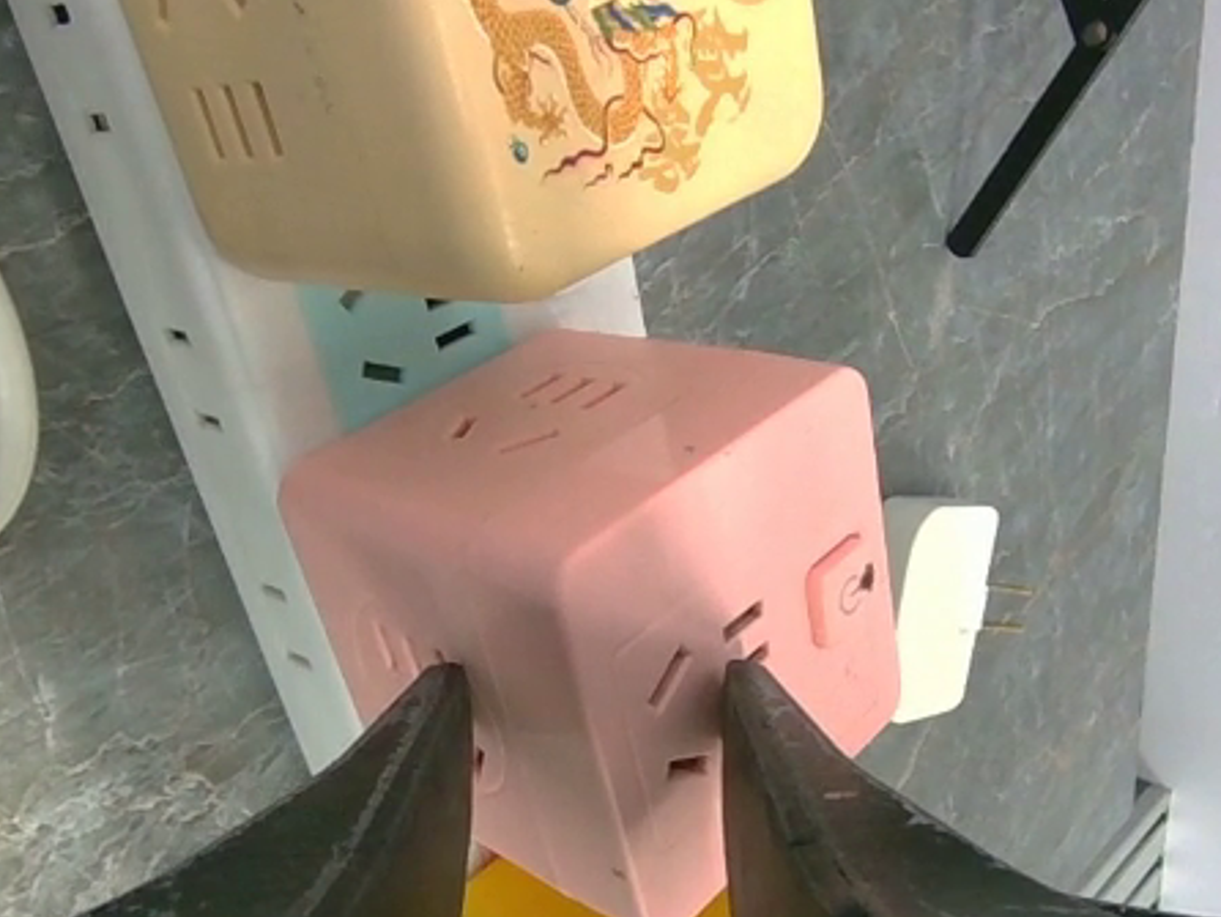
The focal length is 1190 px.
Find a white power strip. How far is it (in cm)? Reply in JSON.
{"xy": [253, 403], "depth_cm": 16.4}
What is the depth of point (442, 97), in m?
0.11
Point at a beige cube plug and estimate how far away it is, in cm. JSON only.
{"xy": [488, 75], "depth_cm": 11.2}
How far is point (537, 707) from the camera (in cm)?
14.2
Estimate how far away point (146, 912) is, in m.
0.08
